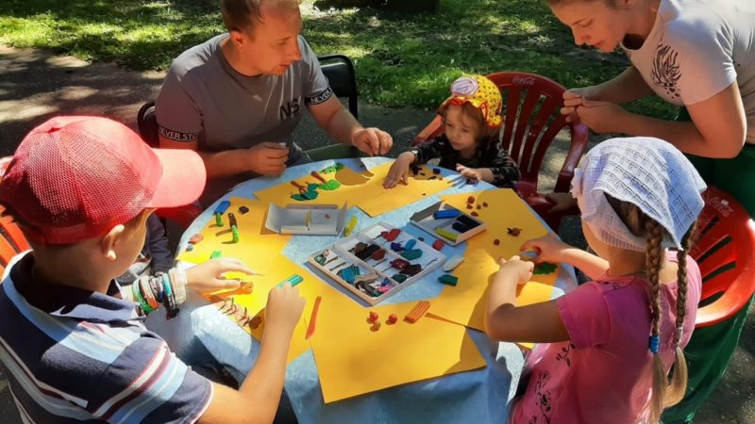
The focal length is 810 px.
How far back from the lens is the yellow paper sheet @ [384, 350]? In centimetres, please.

The camera sees the yellow paper sheet @ [384, 350] at a depth of 137.7cm.

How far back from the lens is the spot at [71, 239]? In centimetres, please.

The camera sees the spot at [71, 239] at a depth of 117.1cm.

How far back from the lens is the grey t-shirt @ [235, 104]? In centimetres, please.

The camera sees the grey t-shirt @ [235, 104] at a depth of 197.9cm.

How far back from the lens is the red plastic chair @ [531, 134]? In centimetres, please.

The camera sees the red plastic chair @ [531, 134] at a depth of 239.6cm.

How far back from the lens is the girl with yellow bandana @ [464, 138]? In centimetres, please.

The camera sees the girl with yellow bandana @ [464, 138] at a depth of 213.3cm.

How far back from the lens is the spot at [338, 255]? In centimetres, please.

The camera sees the spot at [338, 255] at a depth of 158.1cm.

